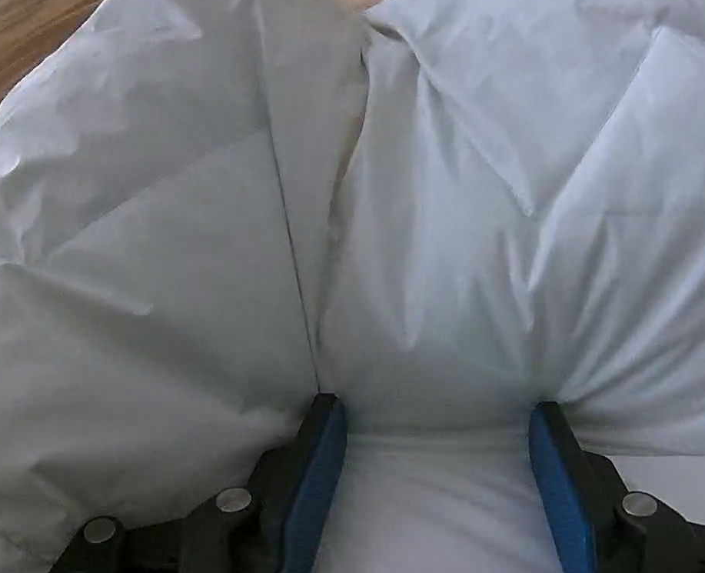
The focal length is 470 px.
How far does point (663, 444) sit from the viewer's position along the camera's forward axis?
9.3 cm

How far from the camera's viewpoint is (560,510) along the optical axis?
7.7cm

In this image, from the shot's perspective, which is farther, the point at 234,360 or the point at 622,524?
the point at 234,360

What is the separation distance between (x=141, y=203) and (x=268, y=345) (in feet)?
0.143

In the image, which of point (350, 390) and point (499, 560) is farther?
point (350, 390)

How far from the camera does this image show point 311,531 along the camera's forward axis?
0.081 metres

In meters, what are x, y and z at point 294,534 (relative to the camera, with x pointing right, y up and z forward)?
(-0.012, -0.042, 0.073)

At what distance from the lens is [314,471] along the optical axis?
0.288 feet

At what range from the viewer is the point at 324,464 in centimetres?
9.4

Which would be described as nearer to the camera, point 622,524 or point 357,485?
point 622,524

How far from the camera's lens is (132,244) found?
94 mm

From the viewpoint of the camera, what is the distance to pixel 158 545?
0.070m

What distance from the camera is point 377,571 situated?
0.265 ft

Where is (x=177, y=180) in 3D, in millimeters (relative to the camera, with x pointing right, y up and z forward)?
(-42, 24, 104)

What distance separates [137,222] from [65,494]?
59mm

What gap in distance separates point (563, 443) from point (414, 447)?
3.7 centimetres
